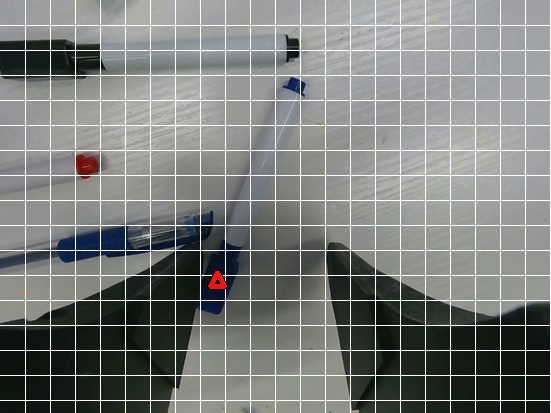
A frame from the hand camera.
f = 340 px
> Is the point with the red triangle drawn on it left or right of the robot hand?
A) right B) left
B
